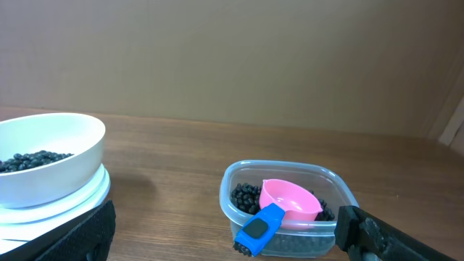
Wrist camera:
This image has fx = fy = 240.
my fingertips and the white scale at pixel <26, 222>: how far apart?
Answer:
11.8 in
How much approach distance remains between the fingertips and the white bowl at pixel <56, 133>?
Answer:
10.3 in
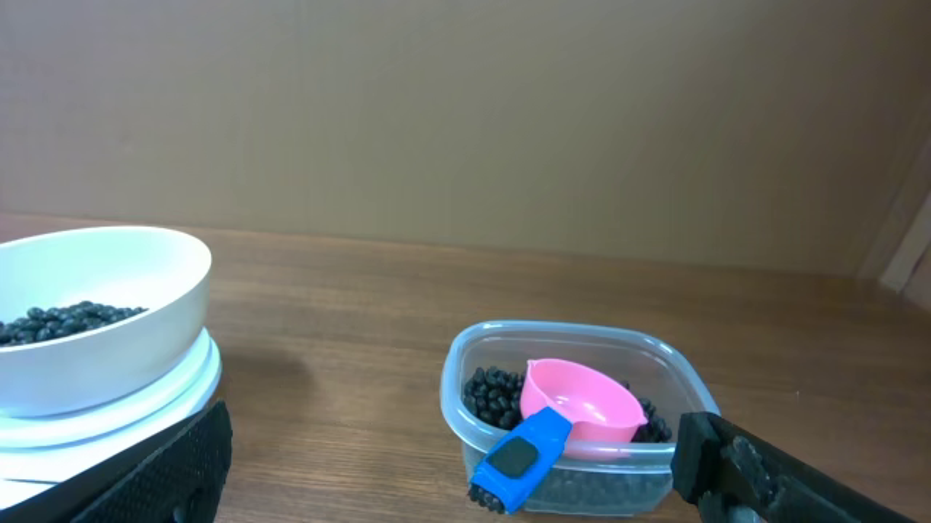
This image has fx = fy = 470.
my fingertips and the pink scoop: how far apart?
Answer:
9.3 in
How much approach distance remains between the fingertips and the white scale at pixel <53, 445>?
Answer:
5.0 in
